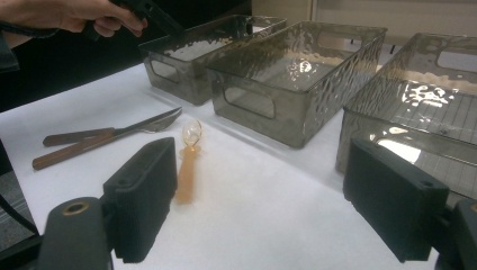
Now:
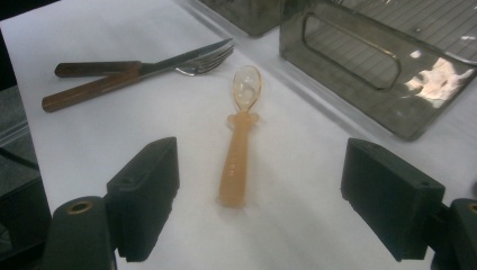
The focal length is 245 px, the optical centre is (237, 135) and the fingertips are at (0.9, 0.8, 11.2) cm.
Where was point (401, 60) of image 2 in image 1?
[273, 98]
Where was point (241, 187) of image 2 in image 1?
[189, 191]
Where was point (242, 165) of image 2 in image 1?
[190, 178]
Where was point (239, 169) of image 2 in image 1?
[188, 180]
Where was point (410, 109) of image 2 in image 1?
[290, 128]
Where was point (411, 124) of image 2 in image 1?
[294, 137]
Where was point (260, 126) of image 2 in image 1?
[202, 155]
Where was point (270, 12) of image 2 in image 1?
[206, 90]
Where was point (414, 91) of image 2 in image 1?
[286, 115]
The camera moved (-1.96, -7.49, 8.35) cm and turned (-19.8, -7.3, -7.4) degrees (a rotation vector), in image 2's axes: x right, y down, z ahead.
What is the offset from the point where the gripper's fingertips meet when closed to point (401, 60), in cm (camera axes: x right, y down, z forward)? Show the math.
Match in image 1: (273, 98)
Lens distortion: small
With the camera's turn undone = (273, 98) rotated by (19.8, 7.3, 7.4) degrees = (324, 8)
Shift in x = 324 - 401 = -77 px
Pixels from centre = 324 - 237 = 87 px
Depth = (focal length · move right - pixels from centre · move ahead) / shift = (245 · (-1.96) - 87 · 8.35) / (-77) = (-480.2 - 726.45) / (-77) = -1206.65 / (-77) = 15.7 cm
Right of the camera = (x - centre x) · depth / focal length = (401 - 237) · 15.7 / 245 = 10.5 cm
Down from the camera = (y - centre y) · depth / focal length = (60 - 135) · 15.7 / 245 = -4.8 cm
From the fingertips = (right, down, depth) - fingertips = (10.5, -4.8, 15.7) - (0.9, 0.8, 11.2) = (9.6, -5.6, 4.5) cm
Between the fingers? no
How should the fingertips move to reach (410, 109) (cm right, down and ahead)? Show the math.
Match in image 1: (290, 128)
Lens distortion: small
With the camera's turn undone = (290, 128) rotated by (19.8, 7.3, 7.4) degrees = (335, 47)
Shift in x = 335 - 410 = -75 px
Pixels from centre = 335 - 237 = 98 px
Depth = (focal length · move right - pixels from centre · move ahead) / shift = (245 · (-1.96) - 98 · 8.35) / (-75) = (-480.2 - 818.3) / (-75) = -1298.5 / (-75) = 17.3 cm
Right of the camera = (x - centre x) · depth / focal length = (410 - 237) · 17.3 / 245 = 12.2 cm
Down from the camera = (y - centre y) · depth / focal length = (109 - 135) · 17.3 / 245 = -1.8 cm
From the fingertips = (right, down, depth) - fingertips = (12.2, -1.8, 17.3) - (0.9, 0.8, 11.2) = (11.3, -2.6, 6.1) cm
Between the fingers? no
